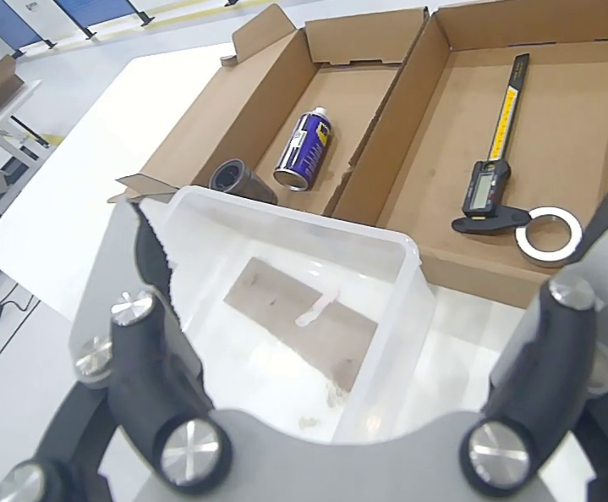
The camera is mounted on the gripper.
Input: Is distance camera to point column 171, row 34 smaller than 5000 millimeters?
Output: yes
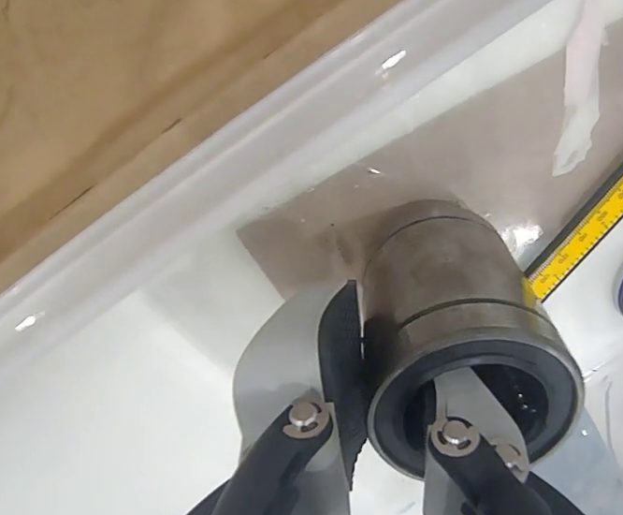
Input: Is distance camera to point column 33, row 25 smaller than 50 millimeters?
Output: no
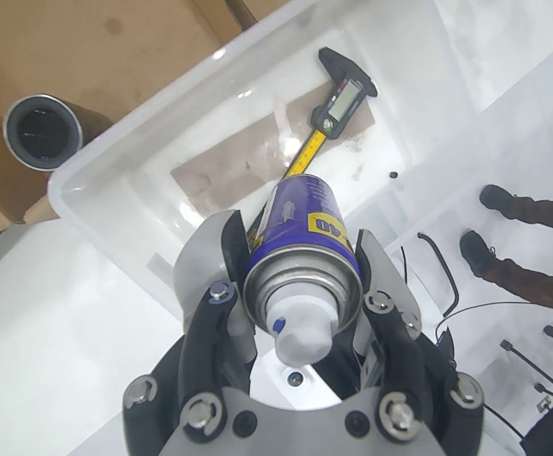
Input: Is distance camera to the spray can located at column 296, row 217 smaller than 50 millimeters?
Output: no
